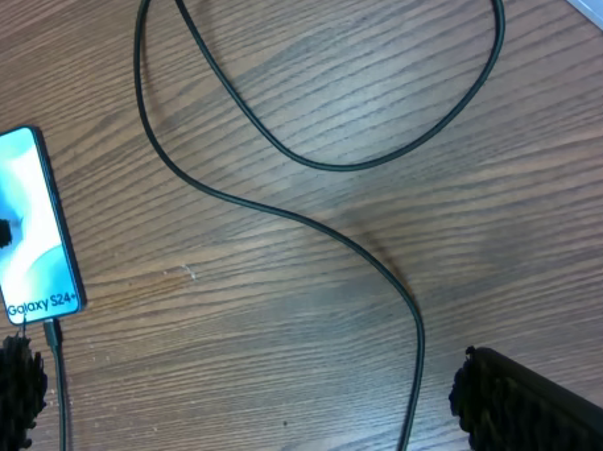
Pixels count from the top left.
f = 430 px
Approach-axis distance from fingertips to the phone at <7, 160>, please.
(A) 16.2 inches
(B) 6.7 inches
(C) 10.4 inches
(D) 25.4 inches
C
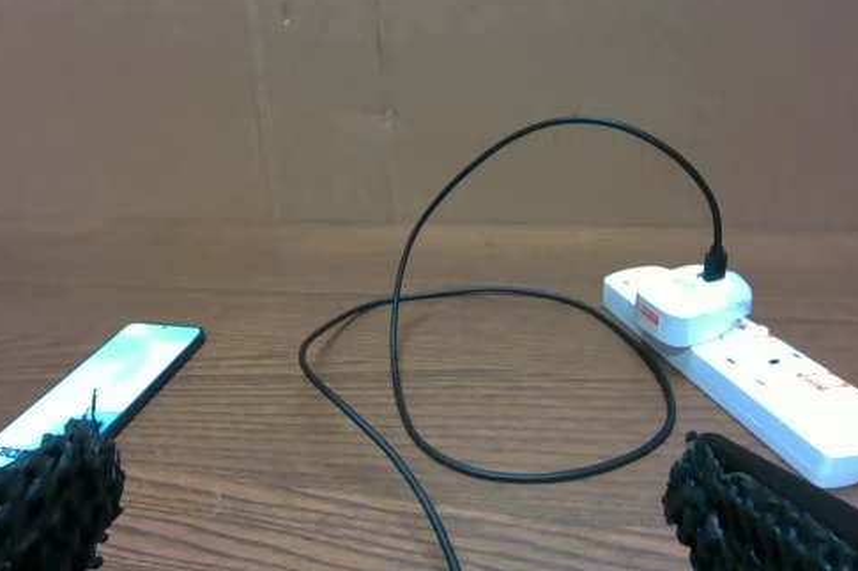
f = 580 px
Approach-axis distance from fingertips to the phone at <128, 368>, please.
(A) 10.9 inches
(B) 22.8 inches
A
